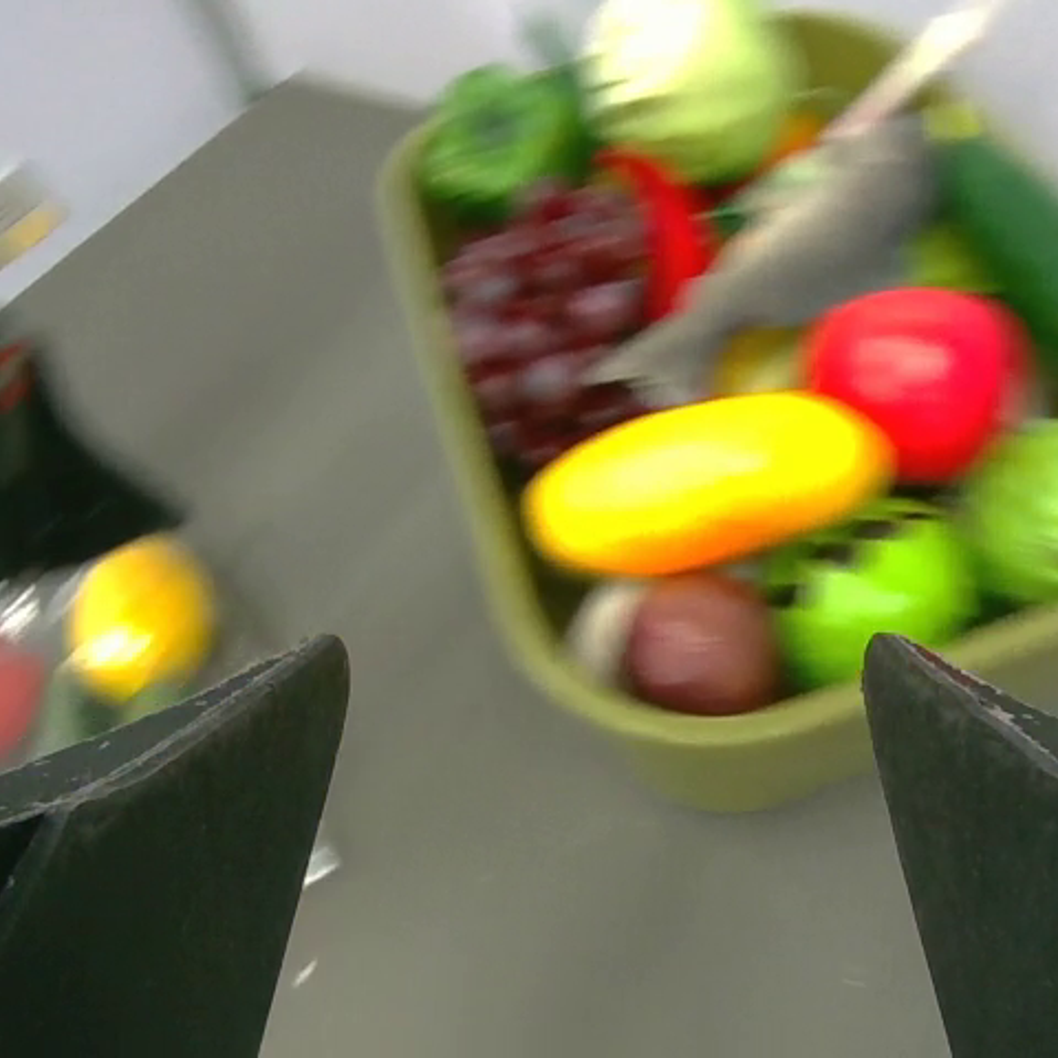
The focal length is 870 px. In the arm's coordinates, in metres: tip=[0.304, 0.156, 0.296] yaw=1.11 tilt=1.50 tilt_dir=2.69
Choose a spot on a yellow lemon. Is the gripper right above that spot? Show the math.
Yellow lemon: pixel (144, 607)
Spot straight below the gripper: (681, 957)
Offset right in the picture: about -0.266 m
Offset up in the picture: about 0.157 m
Picture right, in the arm's axes = (cos(yaw), sin(yaw)) = (cos(1.11), sin(1.11)) = (0.445, 0.896)
Picture up, in the arm's axes = (-sin(yaw), cos(yaw)) = (-0.896, 0.445)
Move = offset right * picture right + offset up * picture up = -0.266 * (0.445, 0.896) + 0.157 * (-0.896, 0.445) = (-0.259, -0.168) m
New position = tip + move = (0.304, 0.156) + (-0.259, -0.168) = (0.045, -0.012) m
Distance to move = sqrt((-0.259)^2 + (-0.168)^2) = 0.309 m
Lined up (within 0.02 m)? 0.309 >= 0.02, so no
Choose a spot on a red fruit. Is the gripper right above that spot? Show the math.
Red fruit: pixel (926, 362)
Spot straight below the gripper: (681, 957)
Offset right in the picture: about 0.101 m
Offset up in the picture: about 0.153 m
Picture right, in the arm's axes = (cos(yaw), sin(yaw)) = (cos(1.11), sin(1.11)) = (0.445, 0.896)
Picture up, in the arm's axes = (-sin(yaw), cos(yaw)) = (-0.896, 0.445)
Move = offset right * picture right + offset up * picture up = 0.101 * (0.445, 0.896) + 0.153 * (-0.896, 0.445) = (-0.092, 0.159) m
New position = tip + move = (0.304, 0.156) + (-0.092, 0.159) = (0.212, 0.315) m
Distance to move = sqrt((-0.092)^2 + 0.159^2) = 0.184 m
Lined up (within 0.02 m)? 0.184 >= 0.02, so no
